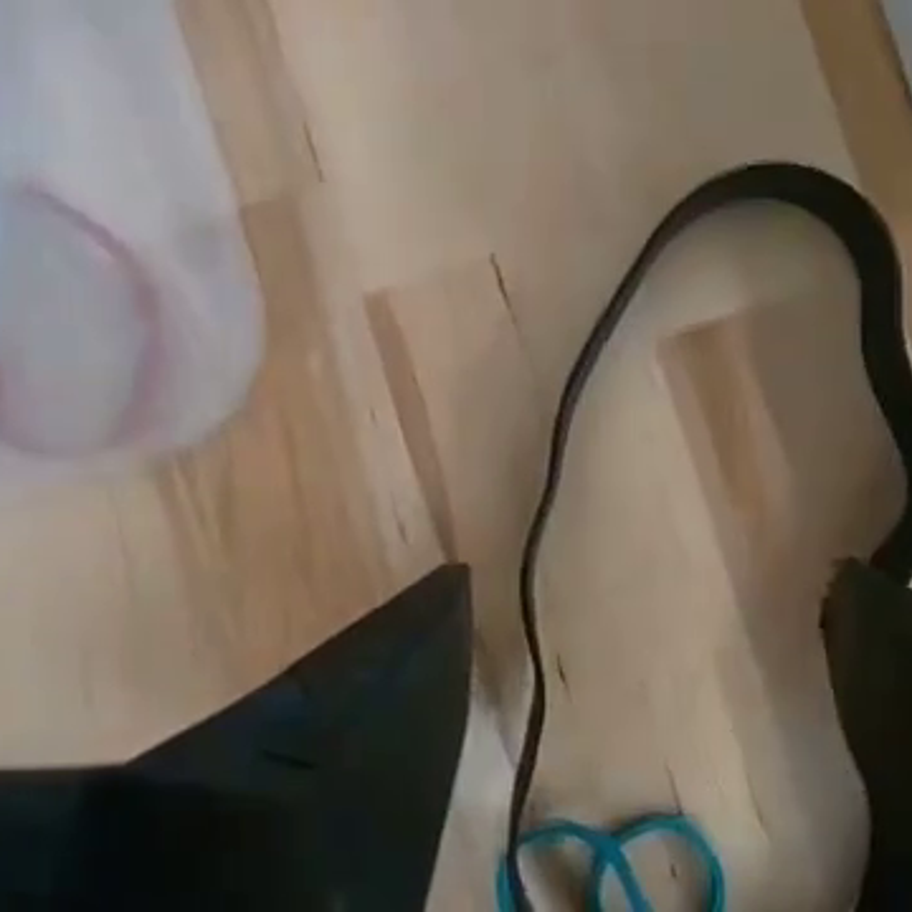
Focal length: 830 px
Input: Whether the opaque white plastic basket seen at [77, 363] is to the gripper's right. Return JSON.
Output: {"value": false}
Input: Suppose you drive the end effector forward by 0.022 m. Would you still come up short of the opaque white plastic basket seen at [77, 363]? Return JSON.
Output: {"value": true}
